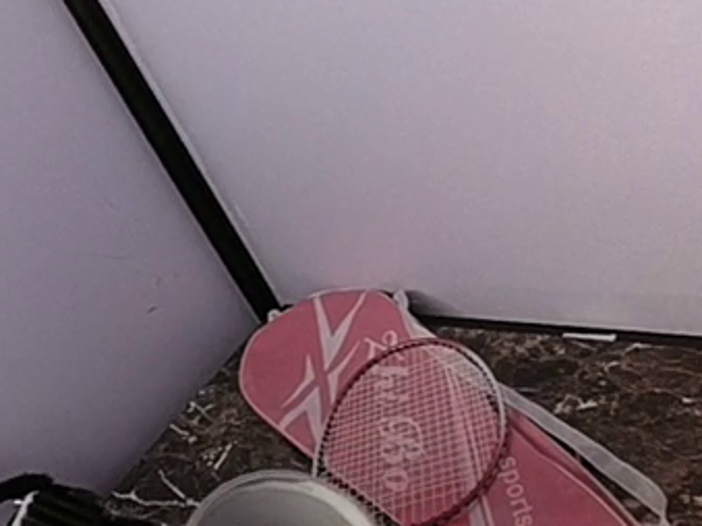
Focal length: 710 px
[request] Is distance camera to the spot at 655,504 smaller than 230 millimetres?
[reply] No.
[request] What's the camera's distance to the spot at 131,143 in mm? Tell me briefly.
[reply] Estimated at 911 millimetres.
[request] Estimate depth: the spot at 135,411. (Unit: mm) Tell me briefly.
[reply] About 912 millimetres from the camera.
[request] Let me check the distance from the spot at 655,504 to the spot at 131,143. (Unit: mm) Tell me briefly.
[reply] About 756 millimetres apart.
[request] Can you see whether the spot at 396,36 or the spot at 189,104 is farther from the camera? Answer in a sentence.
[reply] The spot at 189,104 is the more distant one.
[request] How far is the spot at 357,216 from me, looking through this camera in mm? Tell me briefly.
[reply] About 848 millimetres from the camera.
